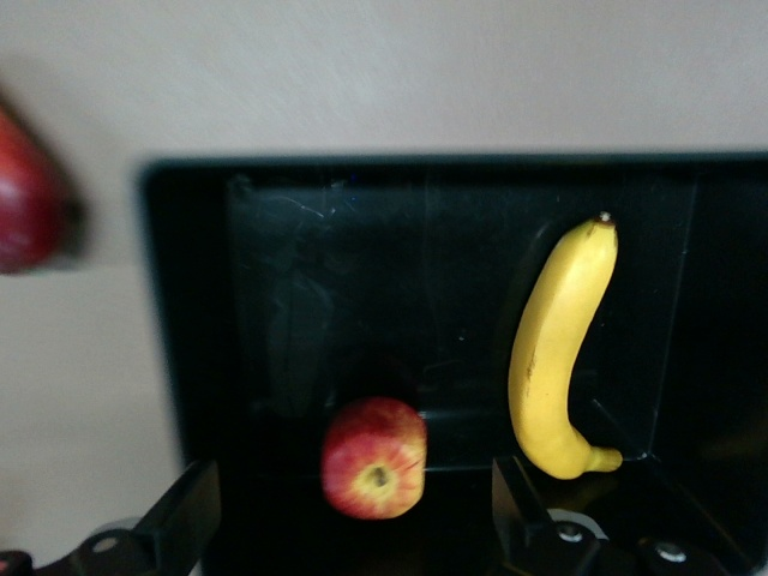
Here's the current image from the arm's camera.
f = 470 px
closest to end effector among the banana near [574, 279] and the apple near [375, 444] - the apple
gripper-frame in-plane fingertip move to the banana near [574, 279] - 4.8 inches right, 2.4 inches up
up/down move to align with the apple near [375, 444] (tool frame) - 1.4 inches down
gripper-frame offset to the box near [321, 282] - 1.3 inches left, 2.2 inches up, 5.7 inches forward
